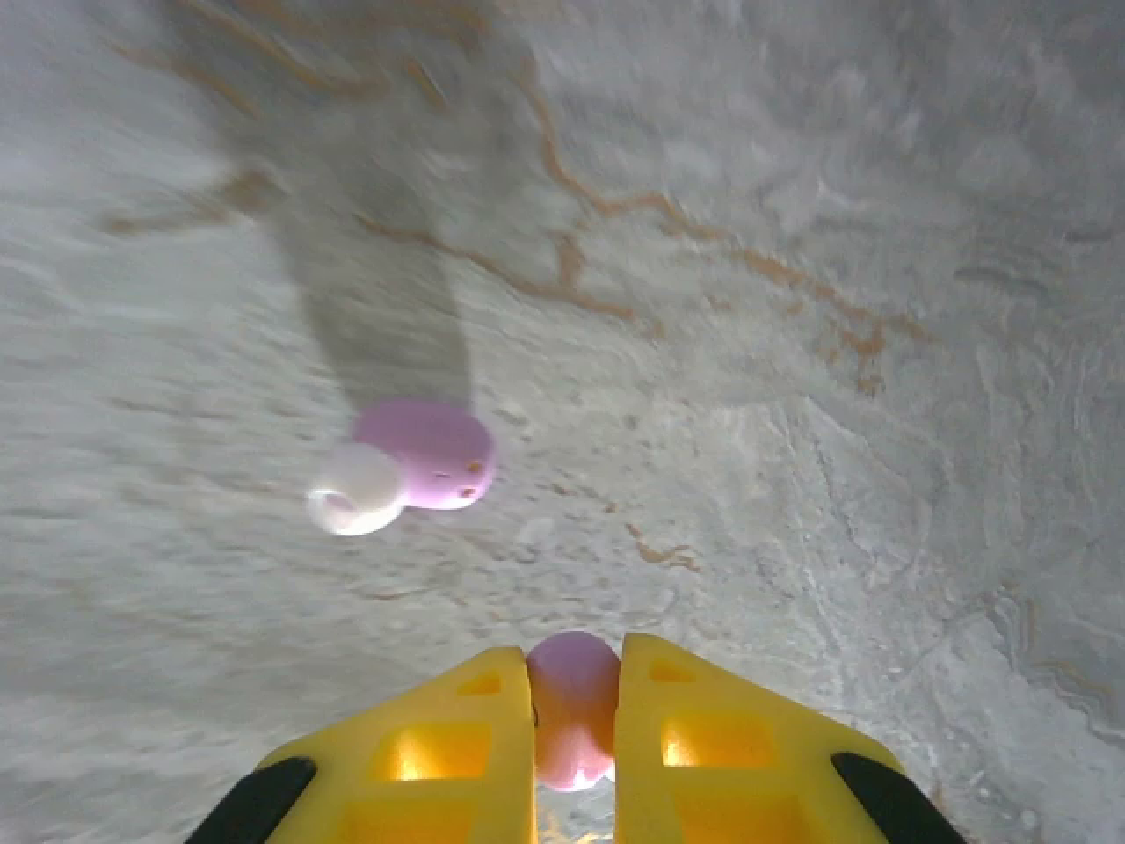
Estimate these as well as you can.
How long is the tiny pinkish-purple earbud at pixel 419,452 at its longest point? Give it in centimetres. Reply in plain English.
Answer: Approximately 2.6 cm.
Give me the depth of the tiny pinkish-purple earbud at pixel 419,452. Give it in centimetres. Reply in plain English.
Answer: Depth: 9.5 cm.
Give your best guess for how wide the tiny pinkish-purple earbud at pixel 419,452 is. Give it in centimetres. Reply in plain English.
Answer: 1.5 cm or so.
